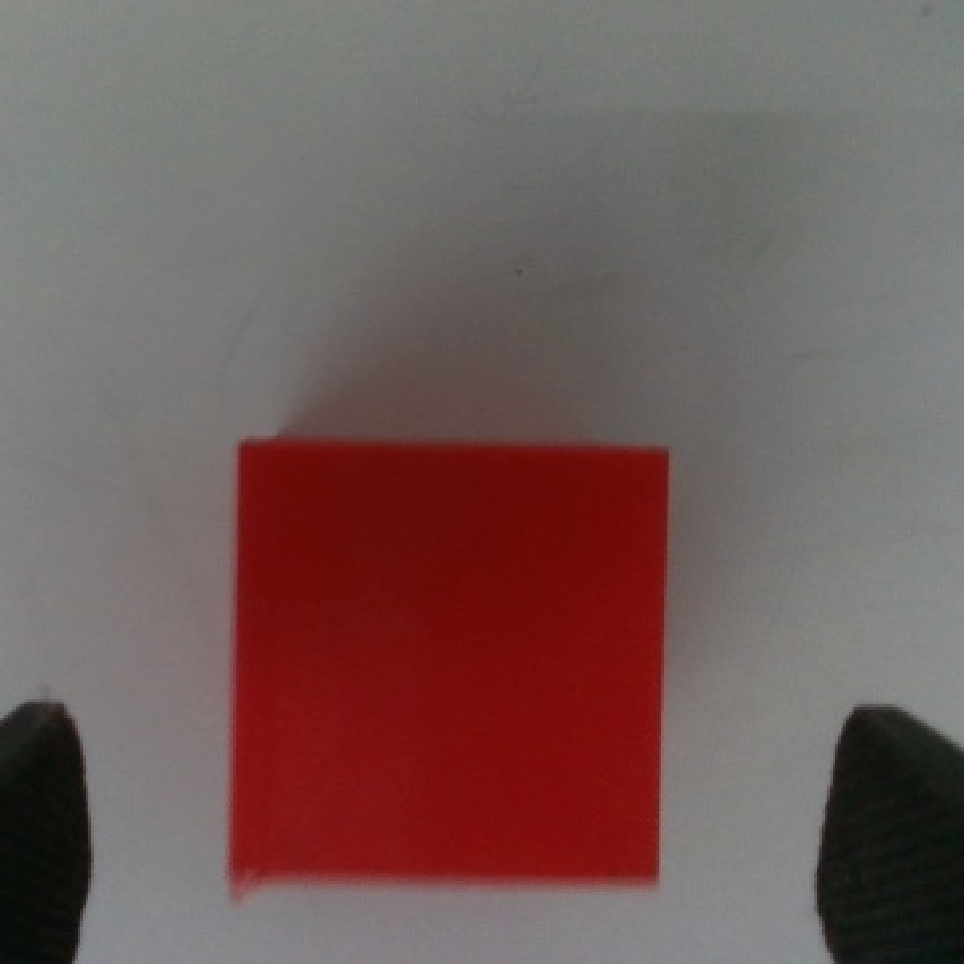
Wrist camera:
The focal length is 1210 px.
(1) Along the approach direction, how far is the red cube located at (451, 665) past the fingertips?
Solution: 0.028 metres.
